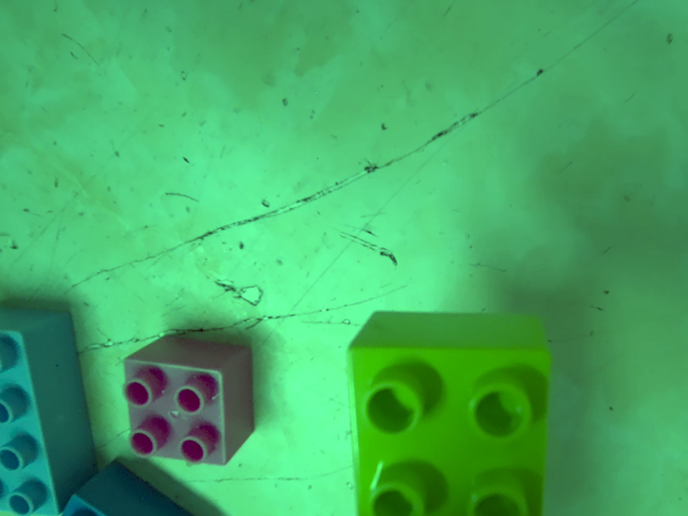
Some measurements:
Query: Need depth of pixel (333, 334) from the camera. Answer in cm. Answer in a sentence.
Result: The distance between the lens and pixel (333, 334) is 16.5 centimeters.
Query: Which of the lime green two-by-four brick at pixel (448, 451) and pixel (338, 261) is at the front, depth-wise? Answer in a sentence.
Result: Of the lime green two-by-four brick at pixel (448, 451) and pixel (338, 261), the lower depth value goes to the lime green two-by-four brick at pixel (448, 451).
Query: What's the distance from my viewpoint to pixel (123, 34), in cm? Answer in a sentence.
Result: From where the picture was taken, pixel (123, 34) is about 16.6 centimeters away.
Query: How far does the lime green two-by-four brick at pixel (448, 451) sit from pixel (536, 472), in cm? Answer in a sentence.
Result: Between pixel (536, 472) and the lime green two-by-four brick at pixel (448, 451), the distance is 1.4 centimeters.
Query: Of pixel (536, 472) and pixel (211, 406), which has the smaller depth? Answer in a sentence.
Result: Of pixel (536, 472) and pixel (211, 406), the lower depth value goes to pixel (536, 472).
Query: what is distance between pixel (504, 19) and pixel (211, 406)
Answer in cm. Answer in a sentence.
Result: The segment joining pixel (504, 19) and pixel (211, 406) has a length of 13.7 centimeters.
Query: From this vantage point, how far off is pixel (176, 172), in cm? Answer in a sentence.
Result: Judging by eye, pixel (176, 172) is 17.0 centimeters from the camera.
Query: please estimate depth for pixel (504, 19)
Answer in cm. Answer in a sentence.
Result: The depth at pixel (504, 19) is 13.4 centimeters.
